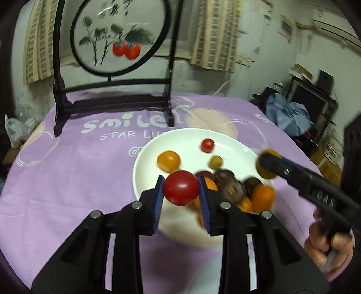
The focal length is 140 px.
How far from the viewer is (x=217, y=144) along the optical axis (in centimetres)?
31.6

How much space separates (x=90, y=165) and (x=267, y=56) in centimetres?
154.2

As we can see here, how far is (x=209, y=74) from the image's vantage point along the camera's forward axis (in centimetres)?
99.5

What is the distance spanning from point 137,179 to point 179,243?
11.2 cm

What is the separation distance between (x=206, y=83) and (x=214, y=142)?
35.12 inches

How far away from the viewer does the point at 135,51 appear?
26.6 centimetres

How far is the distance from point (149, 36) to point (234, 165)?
35.1 centimetres

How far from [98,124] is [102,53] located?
0.642ft

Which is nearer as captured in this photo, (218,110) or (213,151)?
(213,151)

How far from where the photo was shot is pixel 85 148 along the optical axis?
0.252m

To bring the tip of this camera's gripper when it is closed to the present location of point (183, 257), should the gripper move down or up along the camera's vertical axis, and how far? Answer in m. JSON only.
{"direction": "down", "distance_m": 0.115}

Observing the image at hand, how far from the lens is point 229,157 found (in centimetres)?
29.9

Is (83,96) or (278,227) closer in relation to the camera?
(278,227)

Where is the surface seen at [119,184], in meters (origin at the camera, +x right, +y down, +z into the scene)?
(-0.103, 0.069, 0.212)

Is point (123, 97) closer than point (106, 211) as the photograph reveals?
No

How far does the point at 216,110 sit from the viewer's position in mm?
456

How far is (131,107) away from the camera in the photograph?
38.3 cm

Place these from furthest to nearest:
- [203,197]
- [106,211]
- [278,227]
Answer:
[106,211]
[203,197]
[278,227]

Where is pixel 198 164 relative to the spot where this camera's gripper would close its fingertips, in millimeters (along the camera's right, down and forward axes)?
(36, 7, 145)

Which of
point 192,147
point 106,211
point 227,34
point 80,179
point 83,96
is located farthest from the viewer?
point 227,34

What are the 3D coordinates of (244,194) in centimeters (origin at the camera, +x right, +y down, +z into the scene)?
(8.9, 7.0, 16.8)

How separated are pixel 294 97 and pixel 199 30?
116.6cm

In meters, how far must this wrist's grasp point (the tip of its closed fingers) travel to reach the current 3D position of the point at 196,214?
0.095

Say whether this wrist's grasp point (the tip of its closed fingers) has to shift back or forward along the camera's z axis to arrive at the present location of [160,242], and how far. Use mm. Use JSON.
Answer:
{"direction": "forward", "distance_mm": 21}

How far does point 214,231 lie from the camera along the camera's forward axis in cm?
6.3

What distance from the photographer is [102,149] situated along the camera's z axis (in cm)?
26.2

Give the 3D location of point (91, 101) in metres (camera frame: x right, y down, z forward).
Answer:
(-0.260, -0.124, 0.332)
